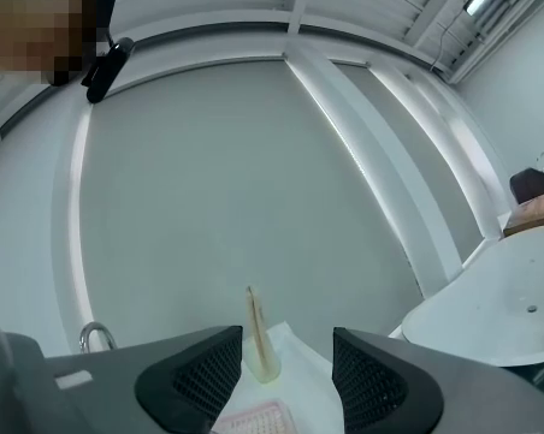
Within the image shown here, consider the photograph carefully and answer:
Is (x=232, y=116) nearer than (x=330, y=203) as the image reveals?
No

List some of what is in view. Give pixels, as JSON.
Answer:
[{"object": "soap dish", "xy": [254, 430]}]

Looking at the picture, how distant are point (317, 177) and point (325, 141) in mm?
295

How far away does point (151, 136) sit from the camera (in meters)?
0.893

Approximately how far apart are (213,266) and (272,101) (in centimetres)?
107.5

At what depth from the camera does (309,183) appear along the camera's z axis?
92.4cm

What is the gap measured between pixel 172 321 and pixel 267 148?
3.032 ft

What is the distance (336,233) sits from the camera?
2.760 ft

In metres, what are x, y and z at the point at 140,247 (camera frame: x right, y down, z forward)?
(-0.558, 0.111, 0.676)

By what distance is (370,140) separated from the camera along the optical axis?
0.933 m

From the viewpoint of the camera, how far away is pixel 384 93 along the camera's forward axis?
1.462m

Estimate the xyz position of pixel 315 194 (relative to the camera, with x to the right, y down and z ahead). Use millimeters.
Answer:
(220, -119, 906)

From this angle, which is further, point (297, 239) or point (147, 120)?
point (147, 120)

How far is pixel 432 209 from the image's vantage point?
77.3 centimetres

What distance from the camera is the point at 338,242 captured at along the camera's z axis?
827 millimetres

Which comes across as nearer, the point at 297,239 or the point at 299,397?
the point at 299,397

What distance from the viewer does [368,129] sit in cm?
91.8

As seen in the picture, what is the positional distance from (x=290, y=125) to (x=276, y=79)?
0.524m
